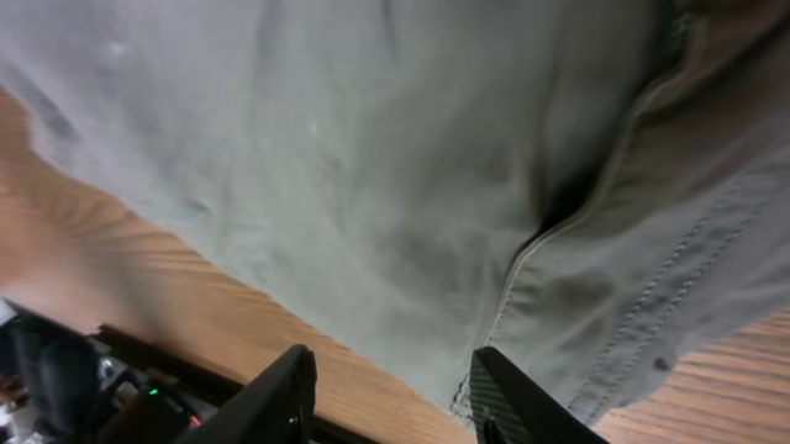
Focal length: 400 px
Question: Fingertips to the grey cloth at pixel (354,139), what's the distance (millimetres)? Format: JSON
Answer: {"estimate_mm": 87}

